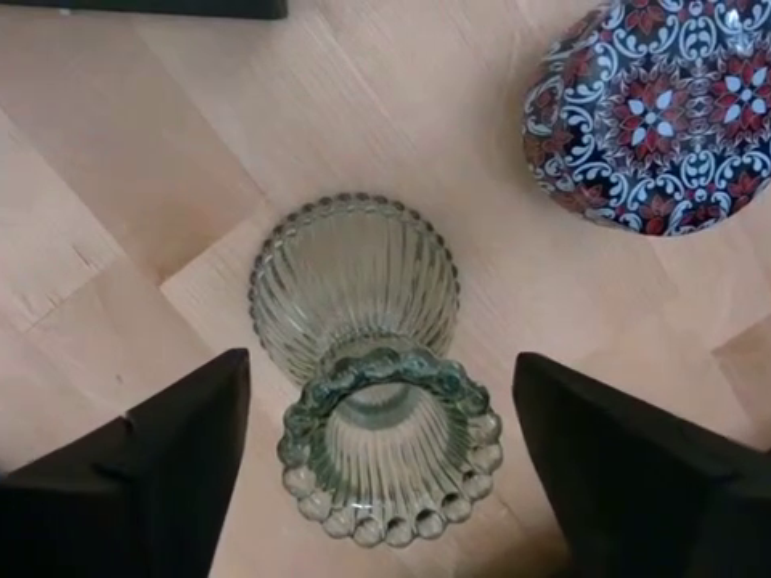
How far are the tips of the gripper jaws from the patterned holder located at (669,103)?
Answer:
92 millimeters
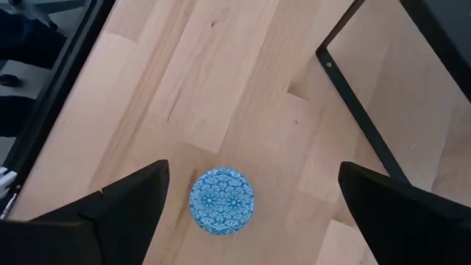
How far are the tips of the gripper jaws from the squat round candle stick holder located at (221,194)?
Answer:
124 millimeters
